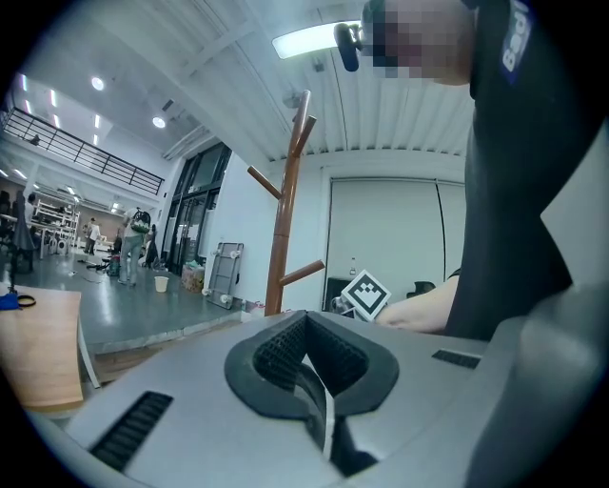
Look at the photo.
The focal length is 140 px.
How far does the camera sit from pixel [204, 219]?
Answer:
125.9 in
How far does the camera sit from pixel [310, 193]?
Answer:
86.0 in
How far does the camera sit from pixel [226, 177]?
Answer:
108.9 in
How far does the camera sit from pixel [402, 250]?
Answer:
70.9 in
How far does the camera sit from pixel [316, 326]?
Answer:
3.5 in
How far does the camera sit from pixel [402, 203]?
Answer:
74.6 in
